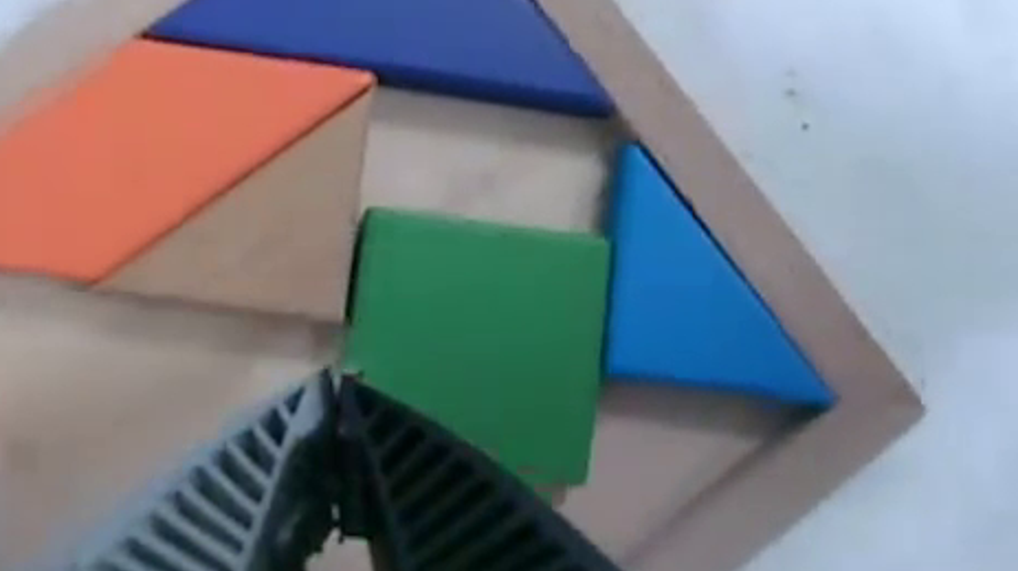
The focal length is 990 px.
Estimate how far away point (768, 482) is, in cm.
14.3
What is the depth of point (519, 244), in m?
0.138
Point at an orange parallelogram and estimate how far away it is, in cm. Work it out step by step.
Pixel: (106, 152)
Opposite edges: (58, 88), (162, 238)
Apparent size = sqrt((162 - 58)^2 + (238 - 88)^2) = 183 px
Physical size ≈ 2.5 cm
Depth = focal length * physical size / apparent size = 990 * 2.5 / 183 = 13.5 cm
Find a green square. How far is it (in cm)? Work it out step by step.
Pixel: (484, 330)
Opposite edges: (351, 334), (601, 365)
Apparent size = sqrt((601 - 351)^2 + (365 - 334)^2) = 252 px
Physical size ≈ 3.5 cm
Depth = focal length * physical size / apparent size = 990 * 3.5 / 252 = 13.8 cm
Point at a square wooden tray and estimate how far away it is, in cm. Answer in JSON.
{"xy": [658, 121], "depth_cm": 14.4}
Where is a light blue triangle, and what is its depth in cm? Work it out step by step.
Pixel: (680, 304)
Opposite edges: (605, 369), (735, 267)
Apparent size = sqrt((735 - 605)^2 + (369 - 267)^2) = 165 px
Physical size ≈ 2.4 cm
Depth = focal length * physical size / apparent size = 990 * 2.4 / 165 = 14.4 cm
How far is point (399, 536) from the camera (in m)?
0.099
